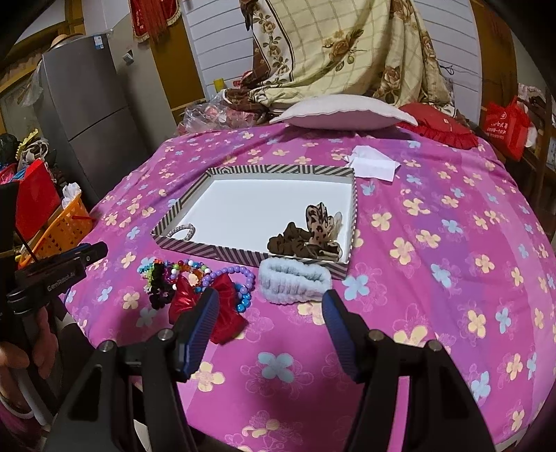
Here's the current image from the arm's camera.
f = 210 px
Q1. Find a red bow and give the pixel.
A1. [227, 316]

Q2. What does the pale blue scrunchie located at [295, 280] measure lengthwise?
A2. I'd guess 81mm.

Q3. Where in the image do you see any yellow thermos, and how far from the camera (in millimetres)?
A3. No yellow thermos in view, so I can't say.

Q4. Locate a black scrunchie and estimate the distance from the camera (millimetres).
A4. [159, 284], 288mm

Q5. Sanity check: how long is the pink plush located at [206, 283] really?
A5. I'd need a view that shows the pink plush, and this one doesn't.

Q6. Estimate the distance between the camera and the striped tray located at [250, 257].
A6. I'd say 279mm.

